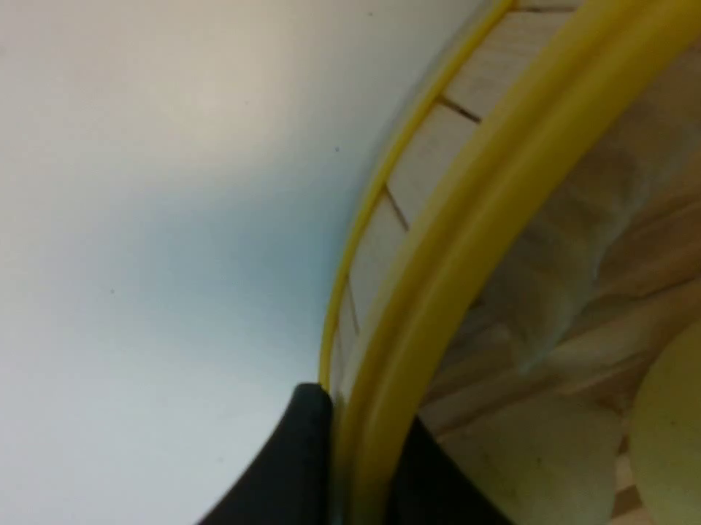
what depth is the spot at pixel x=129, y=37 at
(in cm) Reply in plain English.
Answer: The spot at pixel x=129, y=37 is at a depth of 12.5 cm.
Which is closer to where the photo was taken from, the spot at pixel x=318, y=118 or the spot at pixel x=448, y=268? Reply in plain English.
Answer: The spot at pixel x=318, y=118 and the spot at pixel x=448, y=268 differ in depth, and the closer of them is the spot at pixel x=448, y=268.
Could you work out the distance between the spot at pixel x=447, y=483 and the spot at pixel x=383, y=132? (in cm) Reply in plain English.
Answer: The straight-line distance between the spot at pixel x=447, y=483 and the spot at pixel x=383, y=132 is 7.5 cm.
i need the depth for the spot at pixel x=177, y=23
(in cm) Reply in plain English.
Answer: The camera is separated from the spot at pixel x=177, y=23 by 12.5 cm.
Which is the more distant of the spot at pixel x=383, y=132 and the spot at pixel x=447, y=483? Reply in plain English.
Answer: Checking the spot at pixel x=383, y=132 against the spot at pixel x=447, y=483, the farther from the camera turns out to be the spot at pixel x=383, y=132.
